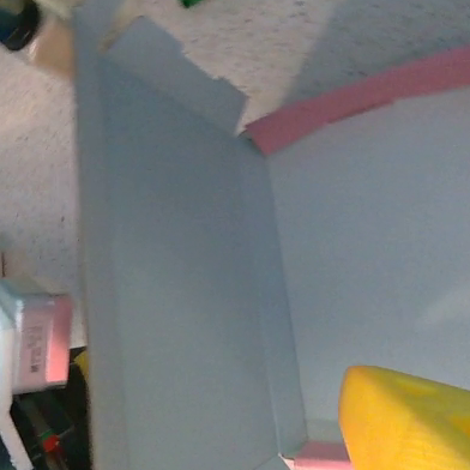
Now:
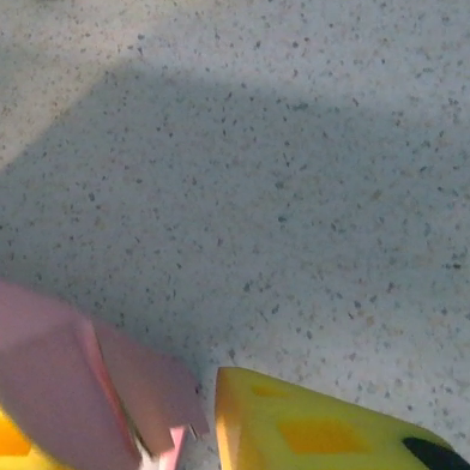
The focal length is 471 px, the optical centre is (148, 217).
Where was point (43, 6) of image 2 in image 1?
[198, 12]
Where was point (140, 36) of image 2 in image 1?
[299, 2]
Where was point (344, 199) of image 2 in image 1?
out of view
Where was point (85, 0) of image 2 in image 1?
out of view
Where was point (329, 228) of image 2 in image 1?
out of view
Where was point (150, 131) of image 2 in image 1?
[341, 77]
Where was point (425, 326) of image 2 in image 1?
out of view
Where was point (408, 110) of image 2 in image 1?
out of view
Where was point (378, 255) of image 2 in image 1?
out of view
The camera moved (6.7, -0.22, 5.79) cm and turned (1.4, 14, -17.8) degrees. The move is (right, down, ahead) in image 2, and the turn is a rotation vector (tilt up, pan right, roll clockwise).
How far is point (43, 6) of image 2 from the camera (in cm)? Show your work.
In image 1: (198, 12)
Lens distortion: small
Corrected for the turn = (198, 12) rotated by (-1.4, -14, 17.8) degrees = (142, 35)
Parallax in x = 142 - 43 = 99 px
Pixels from centre = 142 - 148 = -6 px
Depth = (focal length * move right - pixels from centre * move ahead) / parallax = (471 * 6.7 - (-6) * 5.79) / 99 = (3155.7 - (-34.74)) / 99 = 3190.44 / 99 = 32.2 cm
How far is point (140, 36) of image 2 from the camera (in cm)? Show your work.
In image 1: (299, 2)
Lens distortion: small
Corrected for the turn = (299, 2) rotated by (-1.4, -14, 17.8) degrees = (232, 63)
Parallax in x = 232 - 140 = 92 px
Pixels from centre = 232 - 148 = 84 px
Depth = (focal length * move right - pixels from centre * move ahead) / parallax = (471 * 6.7 - 84 * 5.79) / 92 = (3155.7 - 486.36) / 92 = 2669.34 / 92 = 29.0 cm
